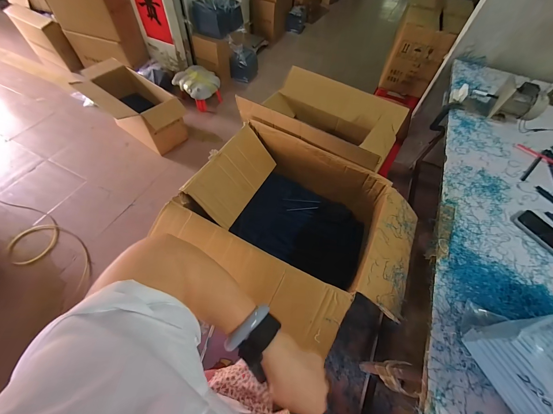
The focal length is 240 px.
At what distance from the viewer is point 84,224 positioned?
5.092ft

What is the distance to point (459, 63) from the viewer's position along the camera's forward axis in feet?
3.982

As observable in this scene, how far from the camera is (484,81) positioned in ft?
3.710

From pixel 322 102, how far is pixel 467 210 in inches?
27.04

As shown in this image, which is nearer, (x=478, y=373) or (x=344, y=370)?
(x=478, y=373)

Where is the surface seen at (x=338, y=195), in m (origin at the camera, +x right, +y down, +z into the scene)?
(0.235, -0.044, 0.920)

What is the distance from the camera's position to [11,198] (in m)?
1.543

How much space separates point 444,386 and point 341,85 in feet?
3.372

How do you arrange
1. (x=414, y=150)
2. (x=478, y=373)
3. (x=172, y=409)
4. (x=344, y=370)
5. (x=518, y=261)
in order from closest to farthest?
(x=172, y=409) < (x=478, y=373) < (x=518, y=261) < (x=344, y=370) < (x=414, y=150)

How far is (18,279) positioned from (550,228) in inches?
93.10

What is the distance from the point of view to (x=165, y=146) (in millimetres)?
1794

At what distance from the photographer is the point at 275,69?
2453mm

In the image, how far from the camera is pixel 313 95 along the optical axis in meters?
1.063

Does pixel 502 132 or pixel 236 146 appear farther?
pixel 502 132

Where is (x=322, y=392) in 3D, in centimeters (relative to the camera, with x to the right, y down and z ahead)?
(6.1, 24.7, 32.0)

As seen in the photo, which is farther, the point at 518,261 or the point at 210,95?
the point at 210,95

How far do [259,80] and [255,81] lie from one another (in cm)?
4.9

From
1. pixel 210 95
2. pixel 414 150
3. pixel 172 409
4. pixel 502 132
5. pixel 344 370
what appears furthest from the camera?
pixel 210 95

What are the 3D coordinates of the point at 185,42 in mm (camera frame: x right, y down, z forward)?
(-767, -1390, 2034)

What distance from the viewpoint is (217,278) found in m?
0.296

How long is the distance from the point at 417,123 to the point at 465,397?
1.617 m

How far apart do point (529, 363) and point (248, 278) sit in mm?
523

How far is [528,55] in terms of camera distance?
45.06 inches
